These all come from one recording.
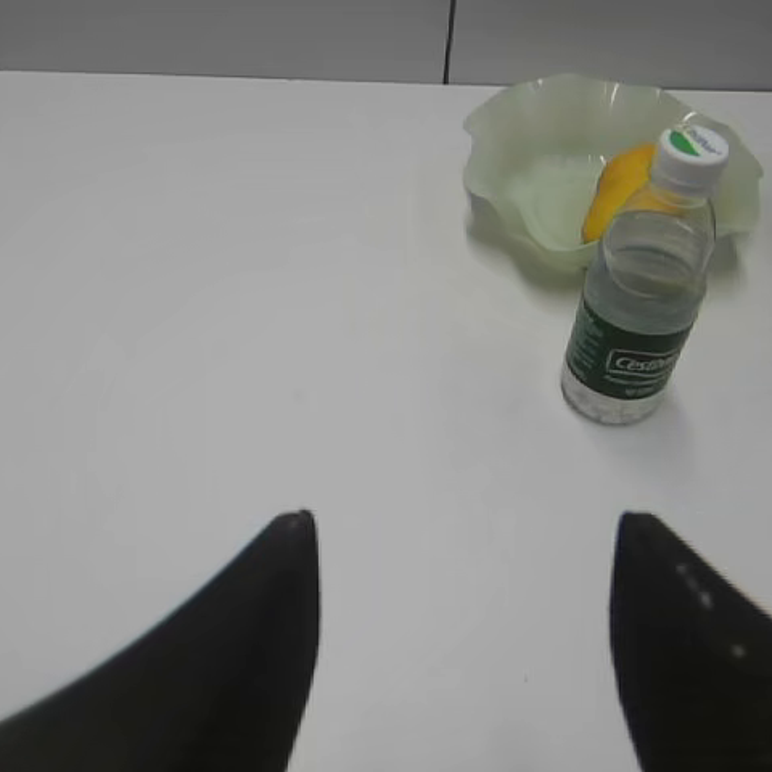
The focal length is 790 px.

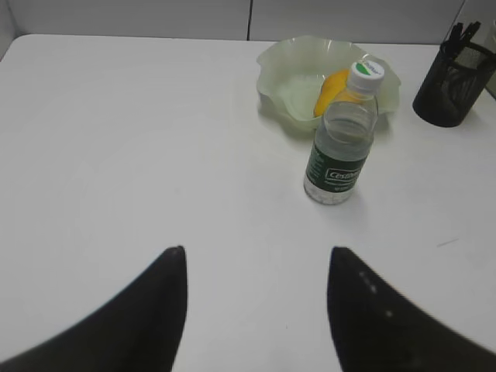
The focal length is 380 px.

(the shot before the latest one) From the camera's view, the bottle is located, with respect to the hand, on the right.
